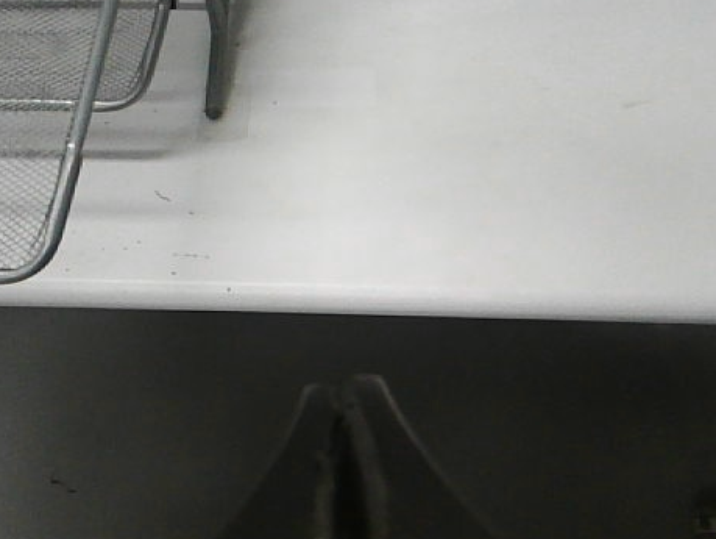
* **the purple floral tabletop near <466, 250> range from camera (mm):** No purple floral tabletop in this image.
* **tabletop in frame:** Yes.
